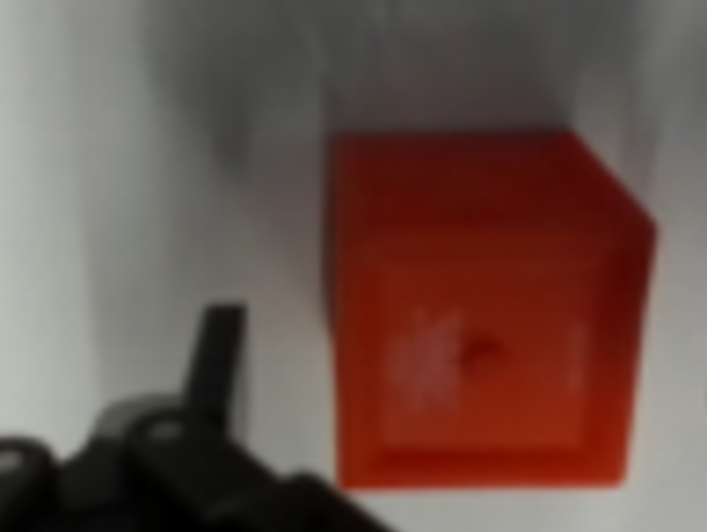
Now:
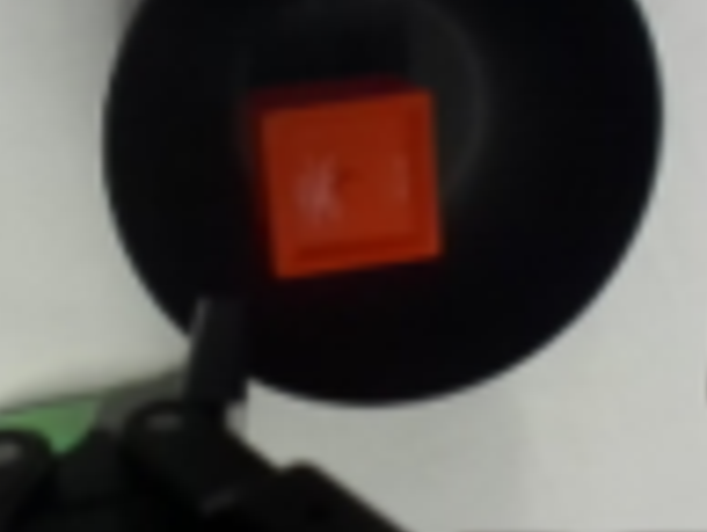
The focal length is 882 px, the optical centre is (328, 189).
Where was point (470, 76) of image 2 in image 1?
out of view
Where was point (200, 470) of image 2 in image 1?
on the gripper
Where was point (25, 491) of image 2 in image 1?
on the gripper
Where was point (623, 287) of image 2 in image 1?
out of view
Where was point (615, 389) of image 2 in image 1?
out of view
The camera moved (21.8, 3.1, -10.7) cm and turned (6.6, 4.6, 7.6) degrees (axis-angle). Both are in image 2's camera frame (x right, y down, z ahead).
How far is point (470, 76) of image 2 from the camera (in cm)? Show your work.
Same point in image 1: out of view, so can't triangulate
Depth by eye ≈ 32.1 cm
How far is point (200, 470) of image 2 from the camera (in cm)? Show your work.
Same point in image 1: it moves with the camera, so can't triangulate
Depth by eye ≈ 10.2 cm
